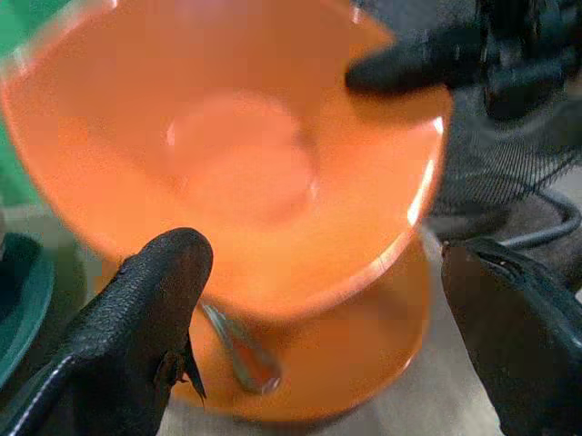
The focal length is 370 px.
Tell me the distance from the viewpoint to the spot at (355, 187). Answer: 21.0 cm.
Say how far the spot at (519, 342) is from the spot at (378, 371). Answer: 13.5 cm.
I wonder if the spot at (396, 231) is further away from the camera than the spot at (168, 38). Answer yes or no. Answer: No.
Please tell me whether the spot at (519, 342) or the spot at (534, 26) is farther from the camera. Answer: The spot at (534, 26).
